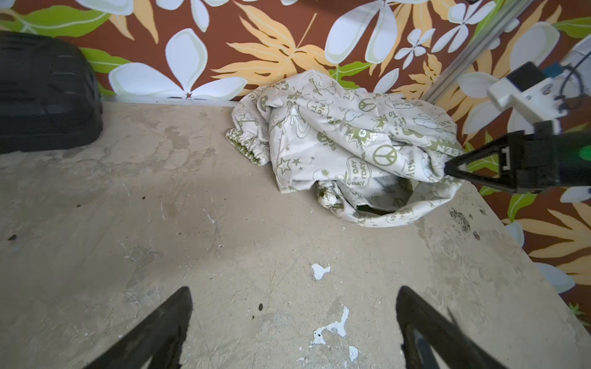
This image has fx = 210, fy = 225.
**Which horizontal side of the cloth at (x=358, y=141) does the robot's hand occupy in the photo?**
left

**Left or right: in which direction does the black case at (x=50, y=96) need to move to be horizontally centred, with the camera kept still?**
right

